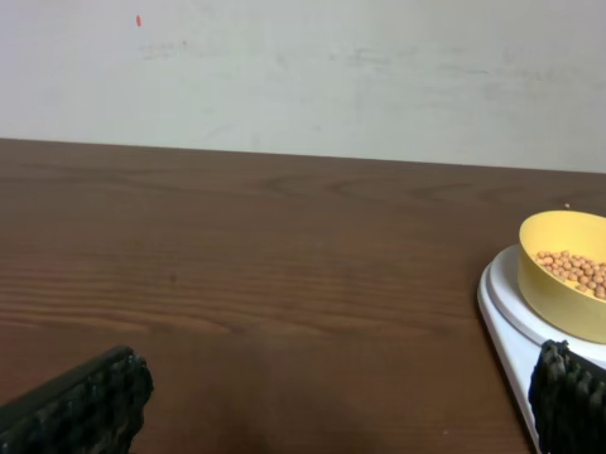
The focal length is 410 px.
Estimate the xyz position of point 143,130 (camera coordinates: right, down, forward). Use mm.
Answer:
(-223, -136, 600)

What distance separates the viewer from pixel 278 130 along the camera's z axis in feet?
1.951

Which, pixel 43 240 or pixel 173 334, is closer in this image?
pixel 173 334

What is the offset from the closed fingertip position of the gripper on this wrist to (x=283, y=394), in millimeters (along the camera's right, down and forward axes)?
(-21, 76, 177)

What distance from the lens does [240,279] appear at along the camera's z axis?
0.369 metres

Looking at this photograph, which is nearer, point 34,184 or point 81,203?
point 81,203

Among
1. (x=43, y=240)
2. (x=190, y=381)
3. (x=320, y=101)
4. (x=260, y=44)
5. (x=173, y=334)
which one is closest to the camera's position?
(x=190, y=381)

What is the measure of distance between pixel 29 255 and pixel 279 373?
0.259m

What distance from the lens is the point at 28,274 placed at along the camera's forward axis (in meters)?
0.366

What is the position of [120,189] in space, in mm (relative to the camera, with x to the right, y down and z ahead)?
(-210, -43, 497)

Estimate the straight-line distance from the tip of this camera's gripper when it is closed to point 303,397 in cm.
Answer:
19.3

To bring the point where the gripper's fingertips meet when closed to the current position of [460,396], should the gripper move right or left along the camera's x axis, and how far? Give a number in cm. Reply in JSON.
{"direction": "right", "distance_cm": 9.9}

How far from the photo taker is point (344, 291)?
36.0 centimetres

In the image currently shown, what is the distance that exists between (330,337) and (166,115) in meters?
0.418

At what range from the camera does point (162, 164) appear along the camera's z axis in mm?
563

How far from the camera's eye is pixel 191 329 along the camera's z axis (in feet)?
1.042

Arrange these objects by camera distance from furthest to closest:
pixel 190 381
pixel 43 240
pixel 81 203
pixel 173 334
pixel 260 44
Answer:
pixel 260 44 → pixel 81 203 → pixel 43 240 → pixel 173 334 → pixel 190 381

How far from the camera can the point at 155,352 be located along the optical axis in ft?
0.983

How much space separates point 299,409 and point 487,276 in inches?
7.42

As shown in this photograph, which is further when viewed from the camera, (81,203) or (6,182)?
(6,182)

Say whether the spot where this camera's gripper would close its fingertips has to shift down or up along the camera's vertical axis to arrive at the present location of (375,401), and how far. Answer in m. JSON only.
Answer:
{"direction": "down", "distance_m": 0.082}

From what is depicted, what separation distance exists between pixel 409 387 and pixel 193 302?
0.181 meters

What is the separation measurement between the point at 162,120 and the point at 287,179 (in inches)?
7.93

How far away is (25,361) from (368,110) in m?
0.472

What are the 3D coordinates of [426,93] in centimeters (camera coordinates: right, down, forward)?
(17.3, -18.7, 56.2)

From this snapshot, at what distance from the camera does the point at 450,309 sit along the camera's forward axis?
34.3 centimetres

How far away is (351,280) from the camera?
0.372 m
